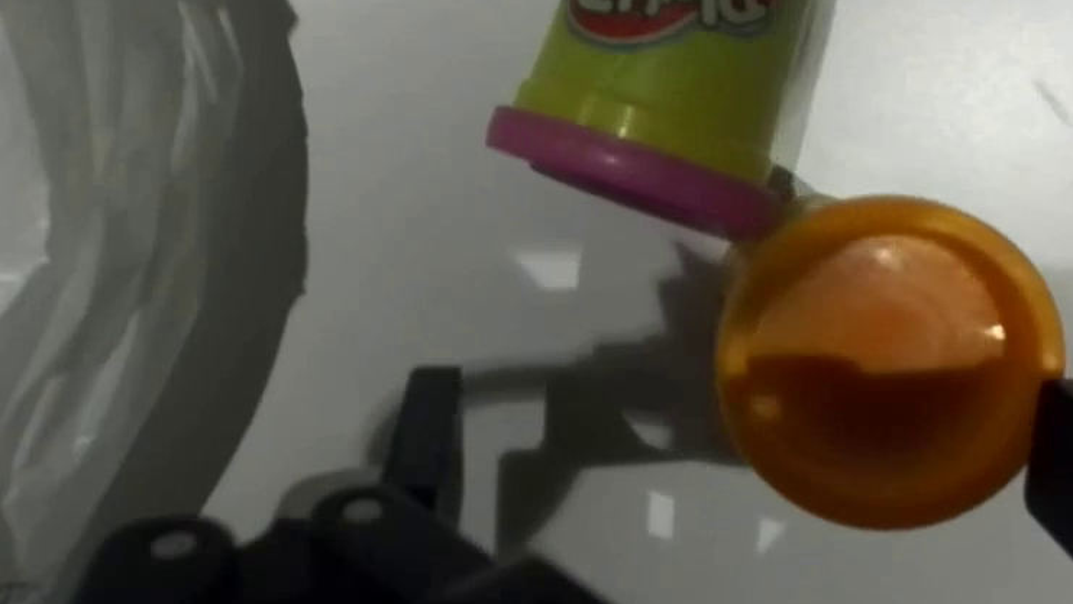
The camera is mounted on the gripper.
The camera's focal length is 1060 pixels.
Operator: So if the green-yellow can at [637, 119] were to go to where the orange cup at [888, 333] is, what's that move in the camera's left/right, up/down and forward/back? Use cm.
Robot: right 3.9 centimeters, then down 3.2 centimeters, then forward 0.4 centimeters
Operator: Compared with 6.1 centimeters, is the orange cup wider? Answer yes or no.
Robot: no
